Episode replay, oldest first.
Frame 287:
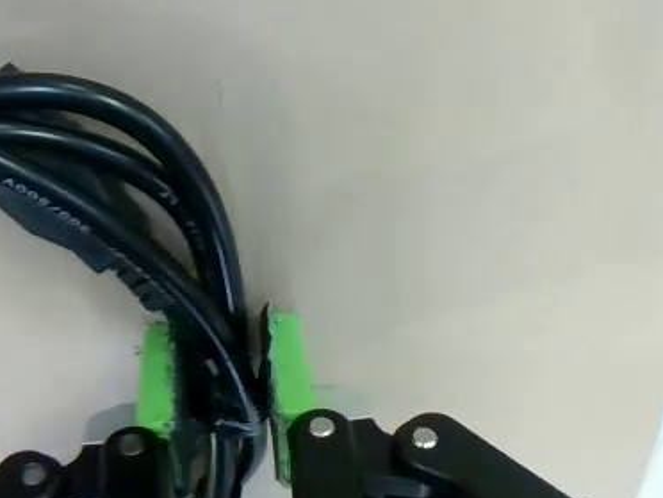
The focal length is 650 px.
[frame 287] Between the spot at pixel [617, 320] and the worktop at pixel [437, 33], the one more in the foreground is the worktop at pixel [437, 33].
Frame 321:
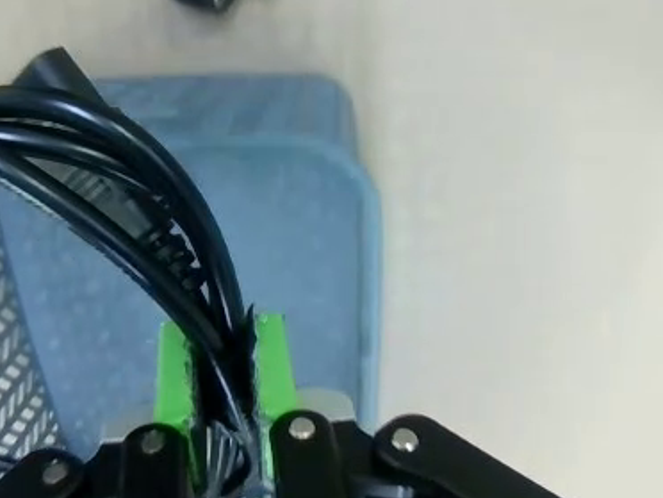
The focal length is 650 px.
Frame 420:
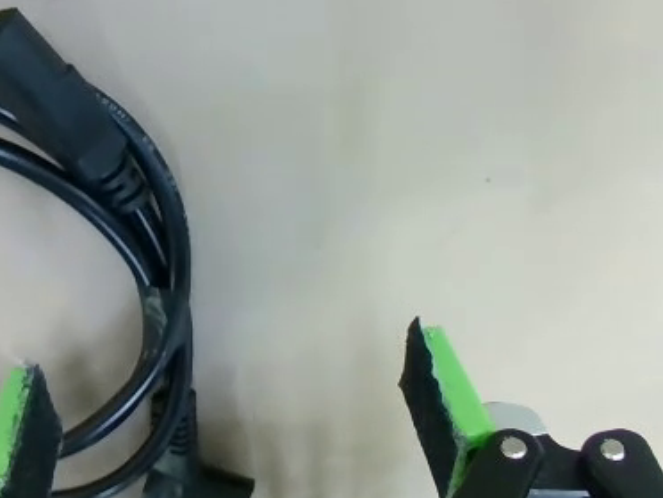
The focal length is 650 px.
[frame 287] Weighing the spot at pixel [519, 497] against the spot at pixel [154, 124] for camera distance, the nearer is the spot at pixel [519, 497].
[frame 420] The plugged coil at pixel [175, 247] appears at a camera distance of 7 inches.
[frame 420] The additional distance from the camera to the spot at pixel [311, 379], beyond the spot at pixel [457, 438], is 4 inches.
